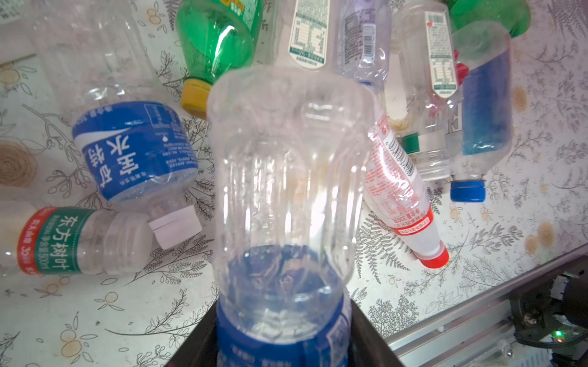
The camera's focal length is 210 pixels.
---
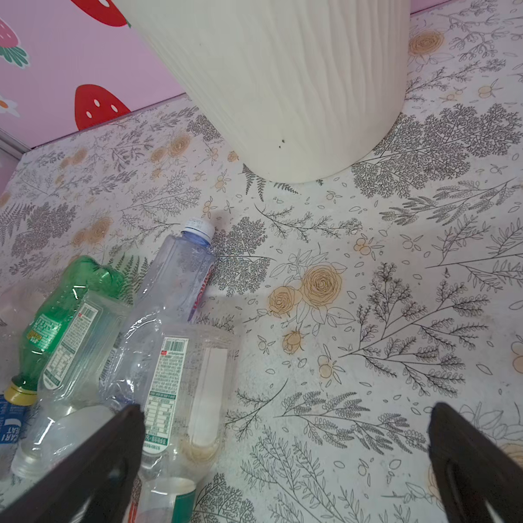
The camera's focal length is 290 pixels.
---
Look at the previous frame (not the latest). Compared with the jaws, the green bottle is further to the right in the image.
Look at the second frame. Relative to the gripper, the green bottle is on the left.
